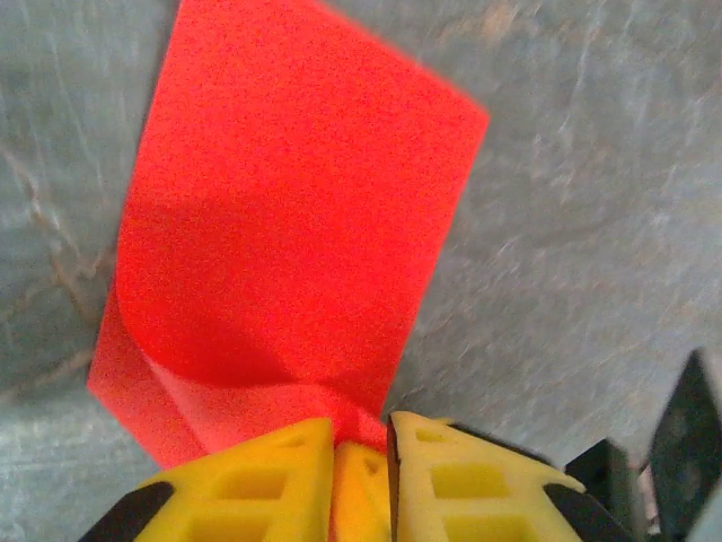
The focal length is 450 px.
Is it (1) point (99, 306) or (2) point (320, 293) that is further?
(2) point (320, 293)

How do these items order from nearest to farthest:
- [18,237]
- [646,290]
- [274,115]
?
[18,237] < [274,115] < [646,290]

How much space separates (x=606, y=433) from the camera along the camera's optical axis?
32.2 centimetres

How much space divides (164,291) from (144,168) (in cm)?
2.9

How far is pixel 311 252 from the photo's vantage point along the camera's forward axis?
128mm

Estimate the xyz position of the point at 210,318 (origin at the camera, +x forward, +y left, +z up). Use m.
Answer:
(0.114, 0.038, -0.012)

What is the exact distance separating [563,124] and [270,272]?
0.488 ft

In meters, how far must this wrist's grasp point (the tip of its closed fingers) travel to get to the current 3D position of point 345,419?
0.056

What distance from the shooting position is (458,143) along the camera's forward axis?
0.506 feet

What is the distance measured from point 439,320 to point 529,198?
68mm

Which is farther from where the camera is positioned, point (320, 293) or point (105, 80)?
point (320, 293)

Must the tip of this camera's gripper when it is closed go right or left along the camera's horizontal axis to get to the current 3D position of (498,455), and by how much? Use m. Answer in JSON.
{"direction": "right", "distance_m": 0.022}

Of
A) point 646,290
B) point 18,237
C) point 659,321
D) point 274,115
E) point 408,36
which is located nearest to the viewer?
point 18,237

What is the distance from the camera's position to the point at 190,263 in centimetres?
10.8

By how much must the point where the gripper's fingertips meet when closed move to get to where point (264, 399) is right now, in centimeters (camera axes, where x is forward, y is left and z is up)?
(3.7, 2.8, -0.3)

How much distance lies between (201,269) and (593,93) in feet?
0.628

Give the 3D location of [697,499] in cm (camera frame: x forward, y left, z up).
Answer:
(10.5, -8.2, -5.4)

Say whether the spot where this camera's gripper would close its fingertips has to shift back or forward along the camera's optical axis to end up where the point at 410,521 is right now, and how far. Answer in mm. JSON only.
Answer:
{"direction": "back", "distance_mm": 38}

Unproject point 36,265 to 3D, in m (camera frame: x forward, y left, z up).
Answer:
(0.090, 0.065, 0.001)

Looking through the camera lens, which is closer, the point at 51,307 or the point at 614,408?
the point at 51,307

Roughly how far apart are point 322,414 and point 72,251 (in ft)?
0.282

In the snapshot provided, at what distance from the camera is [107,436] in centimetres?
10.7

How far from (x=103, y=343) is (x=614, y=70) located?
0.775ft

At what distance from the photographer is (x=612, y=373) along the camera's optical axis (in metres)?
0.299

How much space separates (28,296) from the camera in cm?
9.0

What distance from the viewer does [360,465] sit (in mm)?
137

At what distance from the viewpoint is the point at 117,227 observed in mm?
97
